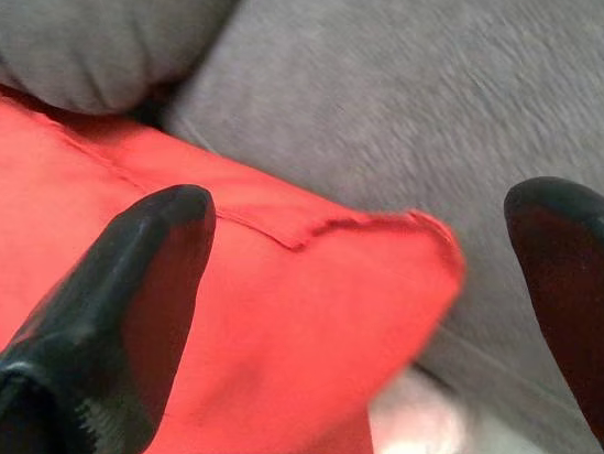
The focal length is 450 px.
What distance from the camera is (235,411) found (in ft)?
0.515

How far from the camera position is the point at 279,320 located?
16.4cm

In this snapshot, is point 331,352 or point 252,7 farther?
point 252,7

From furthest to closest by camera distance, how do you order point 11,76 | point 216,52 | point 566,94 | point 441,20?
point 216,52 → point 11,76 → point 441,20 → point 566,94

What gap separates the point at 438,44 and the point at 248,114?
9.0 centimetres

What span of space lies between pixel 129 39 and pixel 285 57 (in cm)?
7.5

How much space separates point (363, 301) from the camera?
16.3 cm

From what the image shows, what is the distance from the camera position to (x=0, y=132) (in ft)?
0.765

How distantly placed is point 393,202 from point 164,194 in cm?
9.9

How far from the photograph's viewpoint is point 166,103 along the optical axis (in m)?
0.243

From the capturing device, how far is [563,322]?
0.082 metres

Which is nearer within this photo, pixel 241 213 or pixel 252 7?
pixel 241 213

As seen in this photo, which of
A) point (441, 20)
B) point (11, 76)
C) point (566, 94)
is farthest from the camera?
point (11, 76)

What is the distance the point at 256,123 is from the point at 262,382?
0.114 m

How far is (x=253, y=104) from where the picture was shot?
209mm

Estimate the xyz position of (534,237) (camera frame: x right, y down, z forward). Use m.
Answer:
(0.048, 0.002, 0.090)

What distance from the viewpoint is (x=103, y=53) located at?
0.205 meters

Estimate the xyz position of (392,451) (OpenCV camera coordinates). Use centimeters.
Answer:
(5.0, 12.4, 24.7)

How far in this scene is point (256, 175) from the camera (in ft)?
0.663

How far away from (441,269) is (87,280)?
126 millimetres

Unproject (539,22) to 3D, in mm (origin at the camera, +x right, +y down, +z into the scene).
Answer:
(84, -72, 153)

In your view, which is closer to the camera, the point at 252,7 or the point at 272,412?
the point at 272,412
